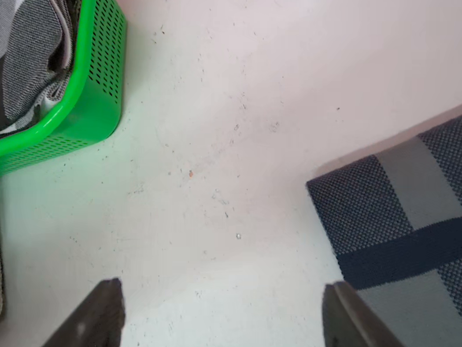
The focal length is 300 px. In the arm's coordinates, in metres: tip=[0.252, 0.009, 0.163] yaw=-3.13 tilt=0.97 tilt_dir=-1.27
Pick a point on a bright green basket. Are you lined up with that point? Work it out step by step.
Bright green basket: pixel (82, 120)
Going straight down, the gripper lands at: (310, 291)
Error right in the image ~ -0.209 m
Error up in the image ~ 0.146 m
Image right, in the arm's axes = (cos(yaw), sin(yaw)) = (cos(-3.13), sin(-3.13)) = (-1.000, -0.012)
Image up, in the arm's axes = (-sin(yaw), cos(yaw)) = (0.012, -1.000)
Move = error right * image right + error up * image up = -0.209 * (-1.000, -0.012) + 0.146 * (0.012, -1.000) = (0.211, -0.143) m
Target = tip + move = (0.252, 0.009) + (0.211, -0.143) = (0.463, -0.134) m
Distance to move = sqrt(0.211**2 + (-0.143)**2) = 0.255 m
Lined up (within 0.02 m)? 0.255 >= 0.02, so no
